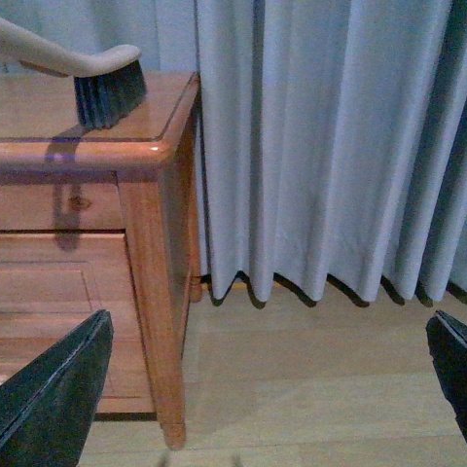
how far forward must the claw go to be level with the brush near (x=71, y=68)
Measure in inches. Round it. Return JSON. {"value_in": 11}
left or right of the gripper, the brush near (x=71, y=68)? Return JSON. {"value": "left"}
